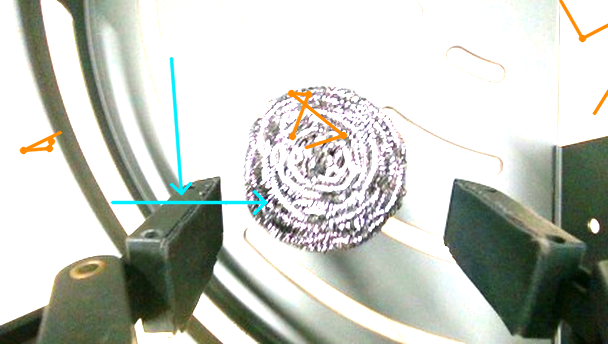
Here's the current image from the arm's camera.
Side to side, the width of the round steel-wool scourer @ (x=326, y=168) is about 54 mm.
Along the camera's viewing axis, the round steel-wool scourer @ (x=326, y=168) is 101 mm out.
